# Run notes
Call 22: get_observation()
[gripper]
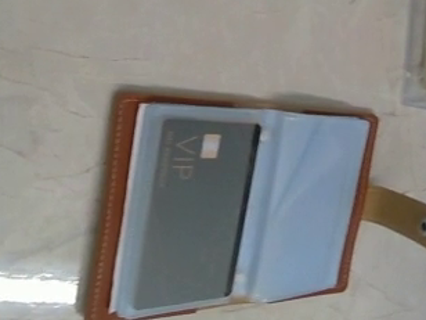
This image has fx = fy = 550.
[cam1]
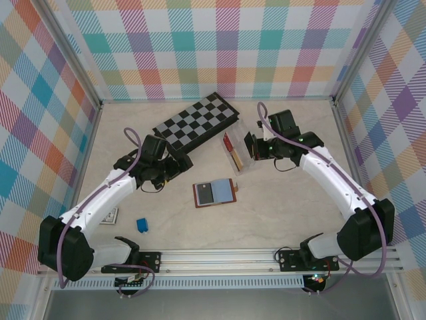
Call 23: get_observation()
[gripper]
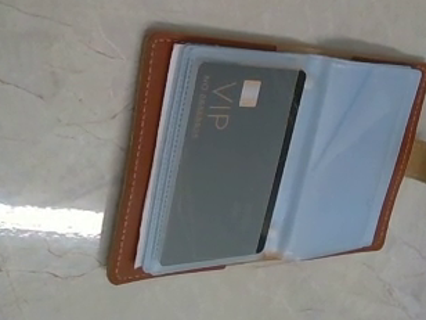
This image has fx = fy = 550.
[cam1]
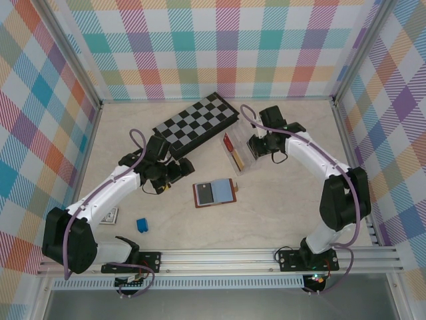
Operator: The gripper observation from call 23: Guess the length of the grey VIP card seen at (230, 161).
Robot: 8.5 cm
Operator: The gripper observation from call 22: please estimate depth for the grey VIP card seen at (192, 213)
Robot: 24.3 cm
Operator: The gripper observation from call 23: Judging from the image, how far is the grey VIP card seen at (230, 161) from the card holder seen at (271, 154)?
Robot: 2.1 cm
